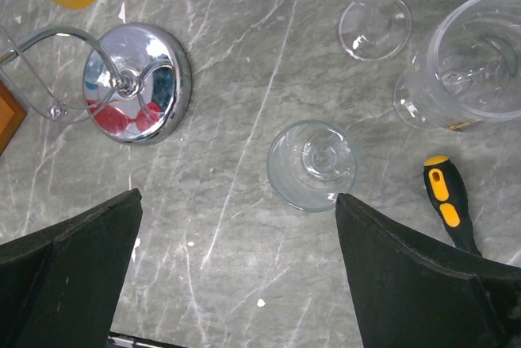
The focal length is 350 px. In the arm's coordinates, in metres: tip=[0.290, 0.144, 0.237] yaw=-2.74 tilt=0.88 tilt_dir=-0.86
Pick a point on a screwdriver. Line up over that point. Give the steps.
Screwdriver: pixel (445, 187)
Going straight down, the gripper lands at: (320, 164)
Gap right in the picture ≈ 0.113 m
Gap up in the picture ≈ -0.016 m
Picture right, in the arm's axes = (cos(yaw), sin(yaw)) = (cos(-2.74), sin(-2.74)) = (-0.920, -0.391)
Picture up, in the arm's axes = (-sin(yaw), cos(yaw)) = (0.391, -0.920)
Move = gap right × picture right + gap up × picture up = 0.113 × (-0.920, -0.391) + (-0.016) × (0.391, -0.920) = (-0.110, -0.029) m
New position = tip + move = (0.290, 0.144) + (-0.110, -0.029) = (0.180, 0.115) m
Length of the move = √((-0.110)² + (-0.029)²) = 0.114 m
Lined up to begin with (within 0.02 m)? 0.114 ≥ 0.02, so no
